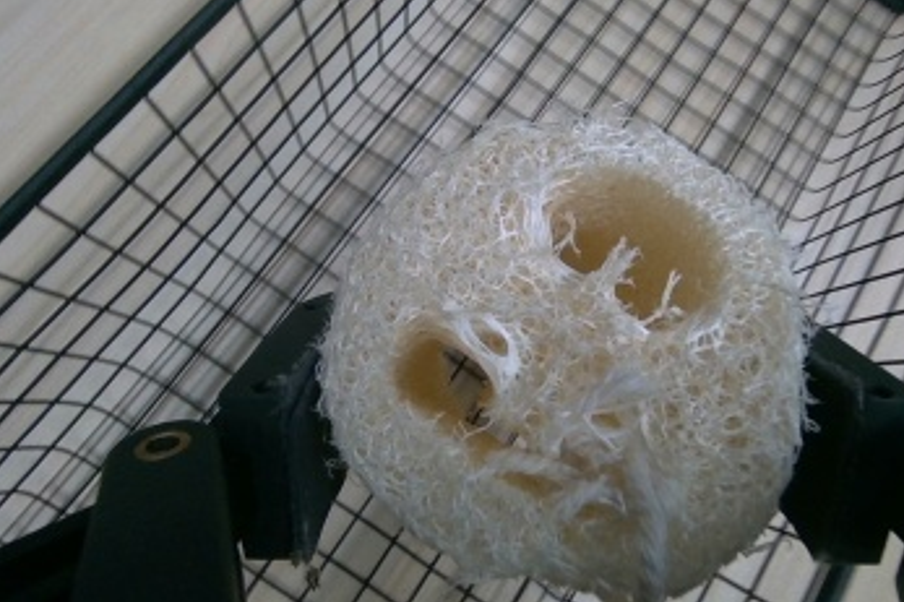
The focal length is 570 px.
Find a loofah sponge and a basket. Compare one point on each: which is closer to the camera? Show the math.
Loofah sponge: pixel (564, 345), depth ≈ 6.5 cm
Basket: pixel (100, 347), depth ≈ 15.8 cm
Comparison: 6.5 < 15.8
Closer: loofah sponge
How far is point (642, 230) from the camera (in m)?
0.07
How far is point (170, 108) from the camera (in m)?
0.17
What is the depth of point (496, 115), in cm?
19.0
